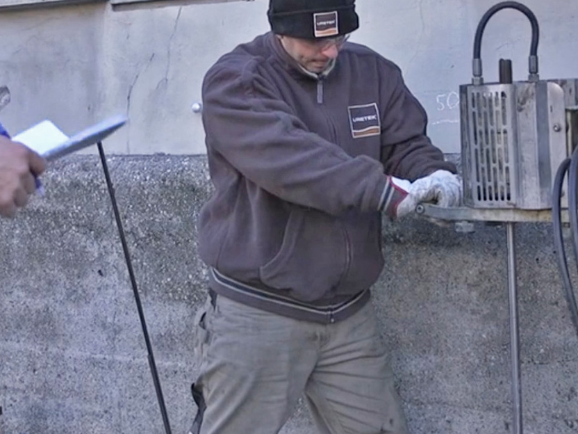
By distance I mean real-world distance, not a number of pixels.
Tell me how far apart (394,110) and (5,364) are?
2.07 meters

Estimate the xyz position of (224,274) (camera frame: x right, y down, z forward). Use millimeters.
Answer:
(-192, 169, 3527)

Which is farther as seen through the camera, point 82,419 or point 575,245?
point 82,419

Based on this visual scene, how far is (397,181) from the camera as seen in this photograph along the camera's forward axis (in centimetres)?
327

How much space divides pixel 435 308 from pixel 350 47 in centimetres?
87

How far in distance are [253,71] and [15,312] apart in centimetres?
182

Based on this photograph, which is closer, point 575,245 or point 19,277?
point 575,245

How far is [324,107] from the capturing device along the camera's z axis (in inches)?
138

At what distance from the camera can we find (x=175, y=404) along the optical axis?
432 centimetres

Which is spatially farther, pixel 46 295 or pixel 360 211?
pixel 46 295

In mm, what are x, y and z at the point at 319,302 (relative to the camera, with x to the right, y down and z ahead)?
(90, 249, 3483)

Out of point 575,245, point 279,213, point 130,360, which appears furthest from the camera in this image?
point 130,360

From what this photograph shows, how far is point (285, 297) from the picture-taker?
345 cm

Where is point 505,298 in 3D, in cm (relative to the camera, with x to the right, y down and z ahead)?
(66, 25, 369)

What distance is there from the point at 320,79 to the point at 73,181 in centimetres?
139

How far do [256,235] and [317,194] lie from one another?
0.92ft

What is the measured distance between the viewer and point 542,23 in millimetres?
3705

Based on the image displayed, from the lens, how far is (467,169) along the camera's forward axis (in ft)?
10.3

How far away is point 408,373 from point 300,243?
72cm

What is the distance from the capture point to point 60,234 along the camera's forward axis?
15.1 ft

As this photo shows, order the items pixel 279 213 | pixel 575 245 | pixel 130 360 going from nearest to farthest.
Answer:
pixel 575 245 → pixel 279 213 → pixel 130 360

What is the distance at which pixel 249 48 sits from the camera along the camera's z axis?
3.56 m

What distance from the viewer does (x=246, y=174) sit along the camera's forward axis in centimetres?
335
